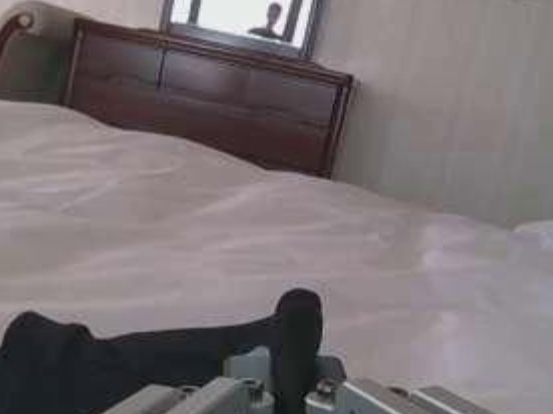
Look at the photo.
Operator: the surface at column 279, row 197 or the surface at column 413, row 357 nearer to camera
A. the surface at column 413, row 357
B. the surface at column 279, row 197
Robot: A
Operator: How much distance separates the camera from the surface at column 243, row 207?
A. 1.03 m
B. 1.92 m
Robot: A
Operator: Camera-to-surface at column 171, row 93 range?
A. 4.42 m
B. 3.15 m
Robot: B
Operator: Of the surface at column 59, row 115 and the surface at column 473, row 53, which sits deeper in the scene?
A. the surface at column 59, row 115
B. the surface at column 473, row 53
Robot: B
